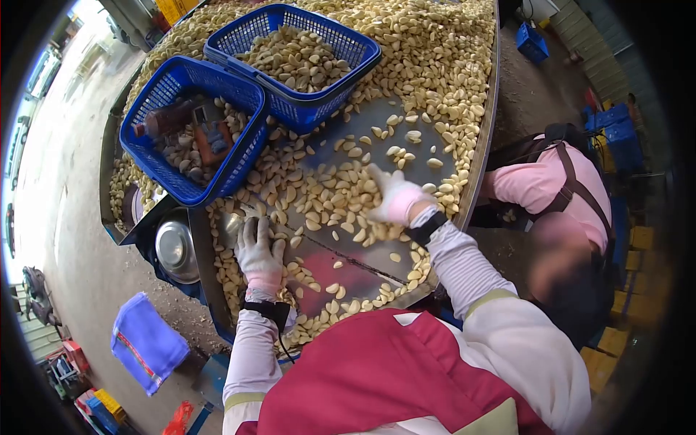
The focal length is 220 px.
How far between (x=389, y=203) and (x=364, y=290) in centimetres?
22.8

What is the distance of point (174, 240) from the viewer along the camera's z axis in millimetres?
413

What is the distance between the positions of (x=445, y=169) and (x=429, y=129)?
111 millimetres

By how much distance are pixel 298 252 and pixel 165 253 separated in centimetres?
34.2

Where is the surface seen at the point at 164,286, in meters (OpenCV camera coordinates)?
(-1.289, 0.520, 1.178)

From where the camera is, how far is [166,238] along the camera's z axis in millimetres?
410

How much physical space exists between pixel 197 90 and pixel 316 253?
51.8cm

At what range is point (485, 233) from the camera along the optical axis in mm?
1381

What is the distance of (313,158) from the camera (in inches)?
19.12

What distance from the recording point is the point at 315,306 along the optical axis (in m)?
0.48

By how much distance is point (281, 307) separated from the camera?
0.45m

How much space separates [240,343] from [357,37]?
2.110 feet

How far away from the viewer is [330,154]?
1.612 feet

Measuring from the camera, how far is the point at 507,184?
0.42 metres

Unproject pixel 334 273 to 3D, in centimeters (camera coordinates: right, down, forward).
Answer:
(-1.4, 12.8, 48.4)

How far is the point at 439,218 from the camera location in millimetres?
338

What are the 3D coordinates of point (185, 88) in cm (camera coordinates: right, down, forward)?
(-39.9, -32.5, 39.2)

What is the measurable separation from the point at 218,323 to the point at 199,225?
230 mm
